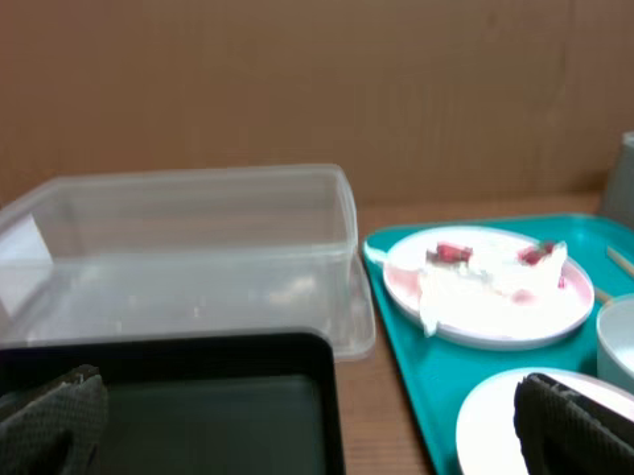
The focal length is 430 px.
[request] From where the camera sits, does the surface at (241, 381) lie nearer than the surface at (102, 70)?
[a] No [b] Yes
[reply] [b]
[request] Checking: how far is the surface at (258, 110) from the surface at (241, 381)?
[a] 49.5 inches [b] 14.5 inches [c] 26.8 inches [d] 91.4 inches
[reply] [b]
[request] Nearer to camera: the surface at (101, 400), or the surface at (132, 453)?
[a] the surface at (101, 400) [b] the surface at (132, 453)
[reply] [a]
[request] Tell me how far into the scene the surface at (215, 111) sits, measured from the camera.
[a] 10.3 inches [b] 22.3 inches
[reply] [b]
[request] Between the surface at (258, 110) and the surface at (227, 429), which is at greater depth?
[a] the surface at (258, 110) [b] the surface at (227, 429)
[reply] [a]
